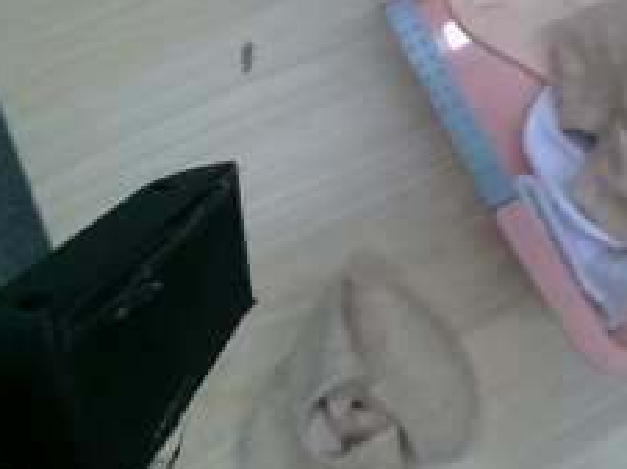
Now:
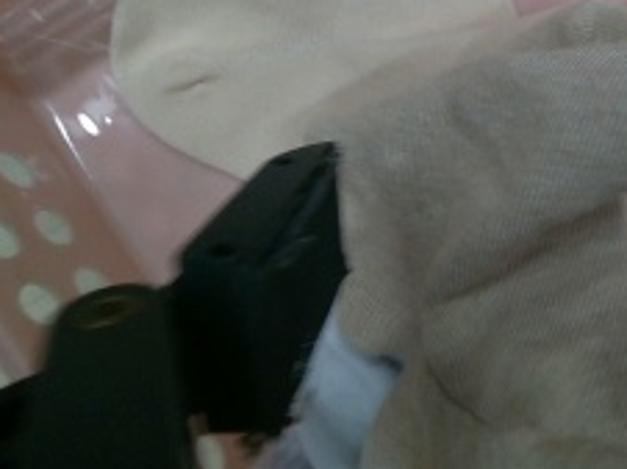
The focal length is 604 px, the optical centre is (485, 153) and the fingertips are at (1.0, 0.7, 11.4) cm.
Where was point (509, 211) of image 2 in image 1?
out of view
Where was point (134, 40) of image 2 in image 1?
out of view
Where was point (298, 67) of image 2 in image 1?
[542, 5]
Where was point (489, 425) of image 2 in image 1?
out of view
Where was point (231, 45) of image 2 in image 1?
out of view
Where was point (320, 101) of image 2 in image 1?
[552, 22]
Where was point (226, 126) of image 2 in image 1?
[503, 29]
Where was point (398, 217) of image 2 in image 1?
[609, 57]
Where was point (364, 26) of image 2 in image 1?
out of view
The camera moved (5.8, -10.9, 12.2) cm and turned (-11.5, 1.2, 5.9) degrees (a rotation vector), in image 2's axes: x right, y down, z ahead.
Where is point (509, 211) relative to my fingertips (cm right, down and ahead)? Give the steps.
In image 1: out of view, so can't triangulate
Depth by eye: about 10.3 cm
Right of the camera = (x - centre x) * depth / focal length = (509 - 485) * 10.3 / 604 = 0.4 cm
Down from the camera = (y - centre y) * depth / focal length = (211 - 153) * 10.3 / 604 = 1.0 cm
Offset = (right, down, depth) - fingertips = (0.4, 1.0, 10.3) - (1.0, 0.7, 11.4) = (-0.6, 0.3, -1.1) cm
Is that point where the fingertips would close? yes
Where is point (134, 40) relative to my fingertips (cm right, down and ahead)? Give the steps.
In image 1: out of view, so can't triangulate
Depth by eye: about 14.5 cm
Right of the camera = (x - centre x) * depth / focal length = (134 - 485) * 14.5 / 604 = -8.4 cm
Down from the camera = (y - centre y) * depth / focal length = (40 - 153) * 14.5 / 604 = -2.7 cm
Offset = (right, down, depth) - fingertips = (-8.4, -2.7, 14.5) - (1.0, 0.7, 11.4) = (-9.4, -3.4, 3.1) cm
Is that point where the fingertips would close? no
